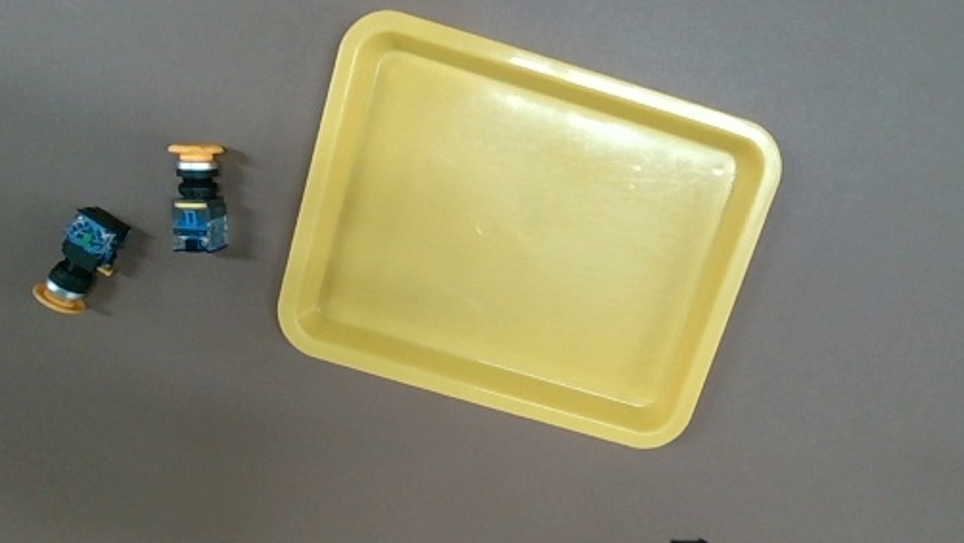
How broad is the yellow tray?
approx. 330 mm
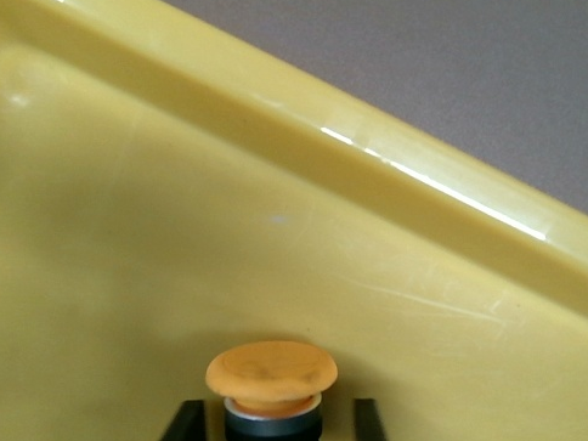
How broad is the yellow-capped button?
approx. 38 mm
